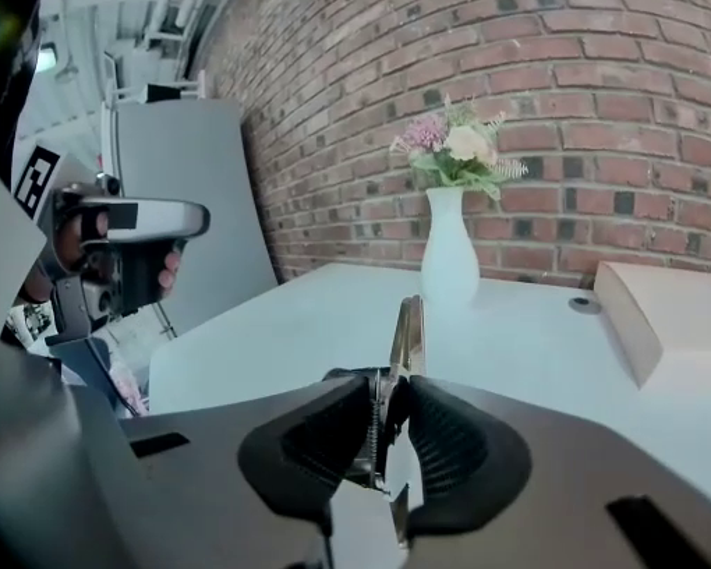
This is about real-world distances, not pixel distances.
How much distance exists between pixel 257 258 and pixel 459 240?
894 mm

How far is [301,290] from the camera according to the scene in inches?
23.55

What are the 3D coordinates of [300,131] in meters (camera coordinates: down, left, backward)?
(-0.520, 0.205, -0.625)

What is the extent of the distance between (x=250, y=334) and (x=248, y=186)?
72.5cm

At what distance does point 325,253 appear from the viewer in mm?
799

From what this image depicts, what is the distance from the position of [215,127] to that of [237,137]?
4.14 inches

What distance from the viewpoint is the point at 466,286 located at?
314 millimetres

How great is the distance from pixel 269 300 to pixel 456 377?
0.51 metres

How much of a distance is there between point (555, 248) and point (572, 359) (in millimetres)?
240

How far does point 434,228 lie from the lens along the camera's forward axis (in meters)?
0.32

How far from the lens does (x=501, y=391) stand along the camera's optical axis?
0.19 m

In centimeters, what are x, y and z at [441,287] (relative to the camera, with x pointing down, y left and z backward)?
(0.7, -14.6, -34.0)

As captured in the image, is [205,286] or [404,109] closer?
[404,109]

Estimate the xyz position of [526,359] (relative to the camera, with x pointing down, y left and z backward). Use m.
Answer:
(0.100, -0.215, -0.211)

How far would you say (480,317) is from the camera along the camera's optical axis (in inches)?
12.31

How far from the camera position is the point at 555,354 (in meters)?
0.20

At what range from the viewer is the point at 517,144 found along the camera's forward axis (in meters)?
0.27

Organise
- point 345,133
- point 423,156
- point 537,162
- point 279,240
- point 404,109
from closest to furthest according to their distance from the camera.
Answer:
1. point 423,156
2. point 537,162
3. point 404,109
4. point 345,133
5. point 279,240

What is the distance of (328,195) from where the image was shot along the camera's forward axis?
0.66 metres

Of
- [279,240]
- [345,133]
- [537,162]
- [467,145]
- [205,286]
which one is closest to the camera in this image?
[467,145]

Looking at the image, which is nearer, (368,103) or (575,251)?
(575,251)

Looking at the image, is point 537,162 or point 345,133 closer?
point 537,162

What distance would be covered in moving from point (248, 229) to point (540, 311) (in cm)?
104.5
